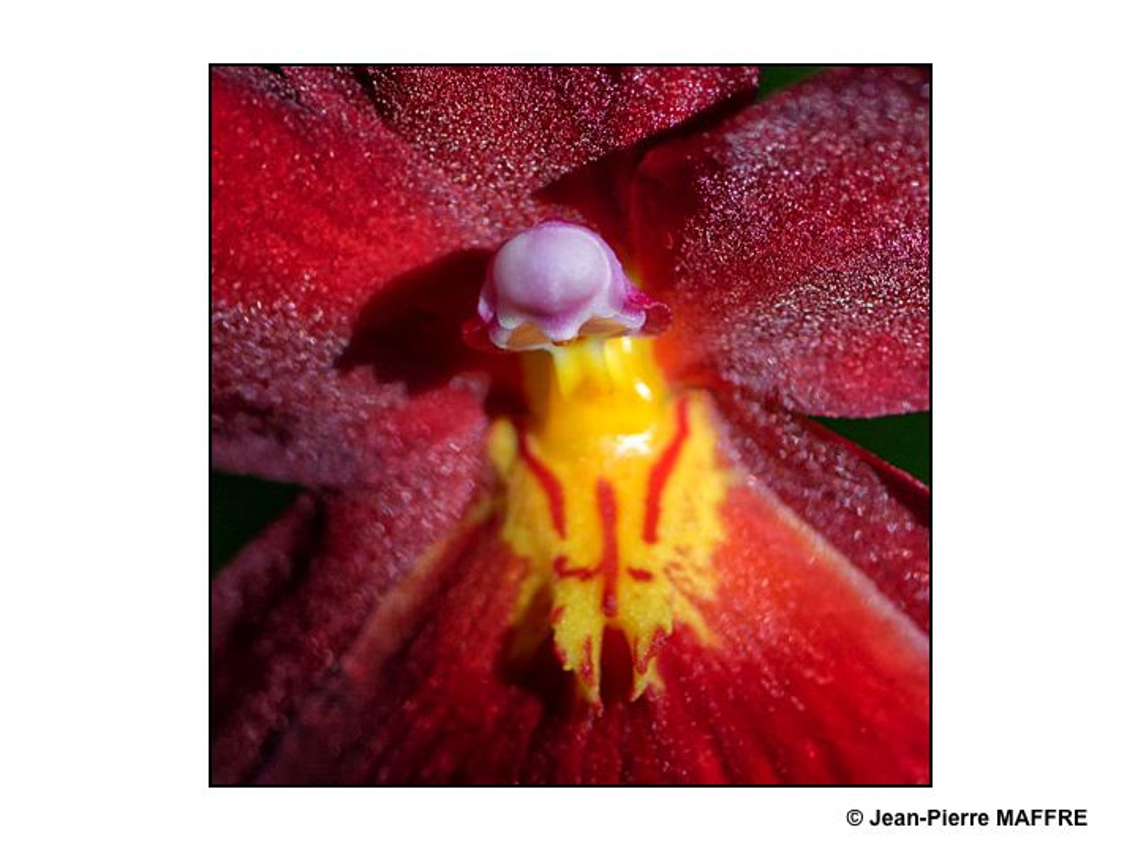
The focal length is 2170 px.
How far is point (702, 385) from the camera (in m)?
0.084
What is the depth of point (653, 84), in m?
0.077
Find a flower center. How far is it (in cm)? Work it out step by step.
Position in the image: (607, 502)
Edge pixels: (582, 261), (633, 698)
Apparent size = sqrt((633 - 582)^2 + (698 - 261)^2) = 440 px
Real size: about 1.7 cm
Distance = focal length * real size / apparent size = 2170 * 1.7 / 440 = 8.4 cm
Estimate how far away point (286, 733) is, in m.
0.084
